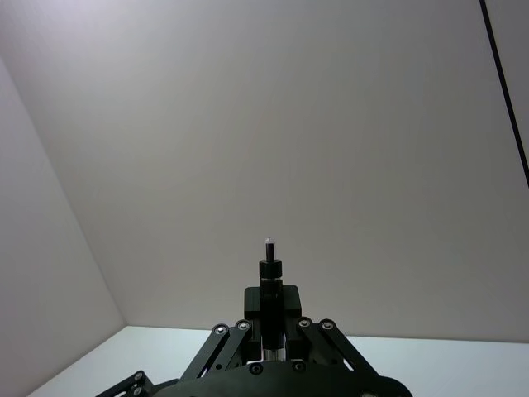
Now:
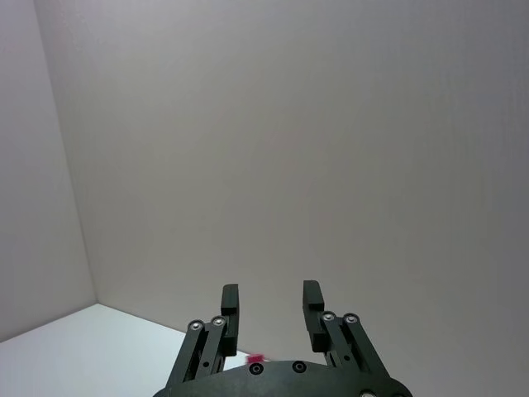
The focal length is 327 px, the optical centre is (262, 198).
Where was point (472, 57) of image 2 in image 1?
[360, 93]
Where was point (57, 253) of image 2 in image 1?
[84, 292]
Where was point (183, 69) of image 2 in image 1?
[160, 123]
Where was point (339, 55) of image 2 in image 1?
[275, 100]
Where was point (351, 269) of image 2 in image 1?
[320, 249]
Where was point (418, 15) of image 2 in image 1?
[321, 69]
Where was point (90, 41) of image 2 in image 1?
[74, 111]
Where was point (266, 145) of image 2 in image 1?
[238, 171]
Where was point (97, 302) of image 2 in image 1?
[127, 324]
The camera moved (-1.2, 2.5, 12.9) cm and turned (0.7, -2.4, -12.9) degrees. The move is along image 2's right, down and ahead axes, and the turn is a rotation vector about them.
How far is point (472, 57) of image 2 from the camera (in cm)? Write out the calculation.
Match in image 1: (360, 93)
Lens distortion: small
Without the rotation = (360, 93) rotated by (-0.7, 2.4, 12.9) degrees = (396, 122)
Shift in x = 396 - 472 = -76 px
Pixels from centre = 396 - 262 = 134 px
Depth = (focal length * move right - pixels from centre * move ahead) / shift = (327 * (-1.2) - 134 * 12.9) / (-76) = (-392.4 - 1728.6) / (-76) = -2121 / (-76) = 27.9 cm
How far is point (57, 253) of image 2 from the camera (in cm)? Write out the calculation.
Match in image 1: (84, 292)
Lens distortion: small
Without the rotation = (84, 292) rotated by (-0.7, 2.4, 12.9) degrees = (84, 254)
Shift in x = 84 - 57 = 27 px
Pixels from centre = 84 - 262 = -178 px
Depth = (focal length * move right - pixels from centre * move ahead) / shift = (327 * (-1.2) - (-178) * 12.9) / 27 = (-392.4 - (-2296.2)) / 27 = 1903.8 / 27 = 70.5 cm
